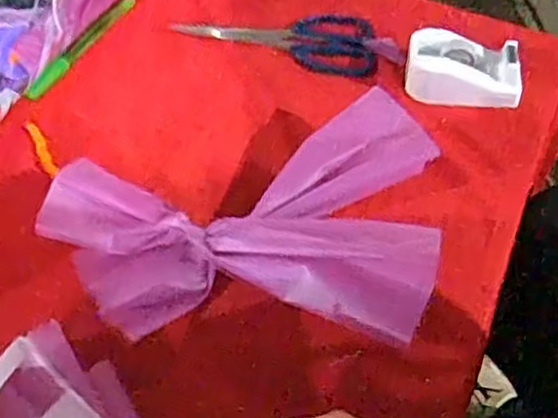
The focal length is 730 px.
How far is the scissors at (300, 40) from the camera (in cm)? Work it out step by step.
Edges: (169, 25), (376, 54)
Real span parallel to the image plane ≈ 19.0 cm
Span in the image = √((376 − 169)² + (54 − 25)²) = 209 px
Distance from the camera = focal length × real span / span in the image = 730 × 19.0 / 209 = 66.4 cm
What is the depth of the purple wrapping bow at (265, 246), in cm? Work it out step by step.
Edges: (35, 223), (441, 230)
Real span parallel to the image plane ≈ 28.6 cm
Span in the image = √((441 − 35)² + (230 − 223)²) = 406 px
Distance from the camera = focal length × real span / span in the image = 730 × 28.6 / 406 = 51.4 cm
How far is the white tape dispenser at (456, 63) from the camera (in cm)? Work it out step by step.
Edges: (405, 64), (521, 73)
Real span parallel to the image plane ≈ 10.4 cm
Span in the image = √((521 − 405)² + (73 − 64)²) = 116 px
Distance from the camera = focal length × real span / span in the image = 730 × 10.4 / 116 = 65.4 cm
